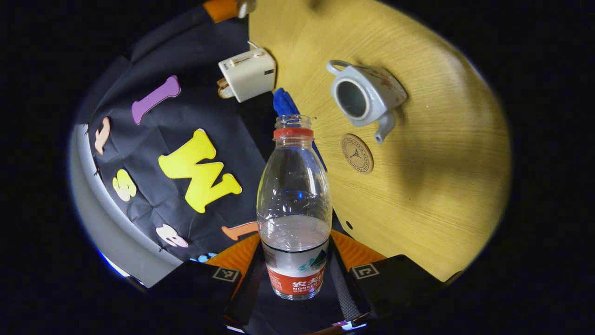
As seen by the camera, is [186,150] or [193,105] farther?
[186,150]

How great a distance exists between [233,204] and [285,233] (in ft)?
1.905

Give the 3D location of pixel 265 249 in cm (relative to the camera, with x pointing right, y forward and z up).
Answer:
(-2.5, 9.9, -7.2)

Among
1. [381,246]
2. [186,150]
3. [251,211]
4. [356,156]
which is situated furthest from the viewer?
[251,211]

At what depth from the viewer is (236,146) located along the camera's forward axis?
52.3cm

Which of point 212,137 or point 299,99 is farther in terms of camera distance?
point 212,137

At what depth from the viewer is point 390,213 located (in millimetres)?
243

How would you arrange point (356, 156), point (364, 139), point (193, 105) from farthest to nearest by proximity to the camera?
point (193, 105) → point (356, 156) → point (364, 139)

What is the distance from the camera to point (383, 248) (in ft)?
1.071

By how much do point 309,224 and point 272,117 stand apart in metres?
0.519

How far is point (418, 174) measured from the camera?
5.87 inches

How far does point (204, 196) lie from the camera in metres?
0.550

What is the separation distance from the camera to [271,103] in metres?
0.516

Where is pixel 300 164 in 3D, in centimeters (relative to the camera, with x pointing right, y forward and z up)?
(0.3, 10.0, 0.4)

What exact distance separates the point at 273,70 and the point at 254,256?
1.506ft

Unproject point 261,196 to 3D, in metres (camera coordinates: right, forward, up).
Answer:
(-0.025, 0.102, -0.022)

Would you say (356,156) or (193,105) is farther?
(193,105)

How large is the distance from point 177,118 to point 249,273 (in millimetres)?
649

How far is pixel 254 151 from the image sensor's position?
1.771ft

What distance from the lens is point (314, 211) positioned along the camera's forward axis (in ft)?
0.318

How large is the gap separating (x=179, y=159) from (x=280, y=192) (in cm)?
62.8

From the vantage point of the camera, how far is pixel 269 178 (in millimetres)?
101

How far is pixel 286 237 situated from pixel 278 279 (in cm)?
5.8
